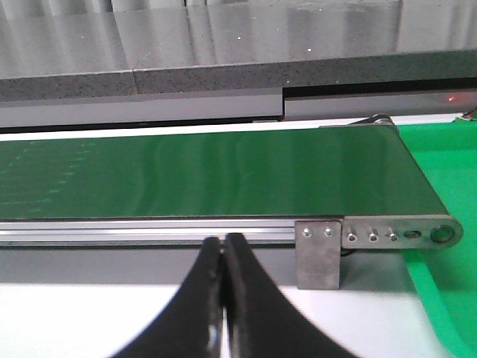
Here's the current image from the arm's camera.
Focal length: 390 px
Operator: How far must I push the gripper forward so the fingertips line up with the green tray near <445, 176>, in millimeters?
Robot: about 288 millimeters
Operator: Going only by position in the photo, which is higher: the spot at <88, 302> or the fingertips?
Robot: the fingertips
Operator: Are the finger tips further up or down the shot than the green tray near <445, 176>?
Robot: down
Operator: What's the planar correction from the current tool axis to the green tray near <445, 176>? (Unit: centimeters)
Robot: 24.1 centimeters to the right, 9.5 centimeters down
